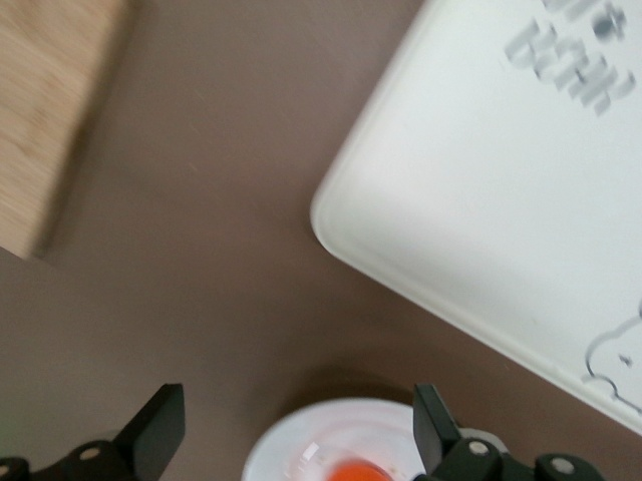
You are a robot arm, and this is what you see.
Estimate the depth separation of the plate at [301, 450] relative to the spot at [623, 76]. No need to be exact. Write numbers in words.
=> ten centimetres
Determine whether the spot at [73, 149] or the spot at [53, 433] is closer to the camera.
=> the spot at [73, 149]
The plate at [301, 450] to the spot at [73, 149], how far? No need to be exact. Write numbers in words.
=> thirty-three centimetres
Tell me how far into the scene the spot at [307, 130] sits, measured from the camera. No need to be exact. Write numbers in words.
=> twenty-nine centimetres
From the camera's point of view, is the spot at [464, 455] or the spot at [326, 133] farther away?
=> the spot at [326, 133]
Let me check the distance from the spot at [326, 133] to the spot at [464, 455]. No need to be exact. Write numbers in words.
=> twenty-four centimetres
How far is the spot at [144, 237] from me, looking through this camera? No need to be exact. Write numbers in words.
=> thirty-three centimetres
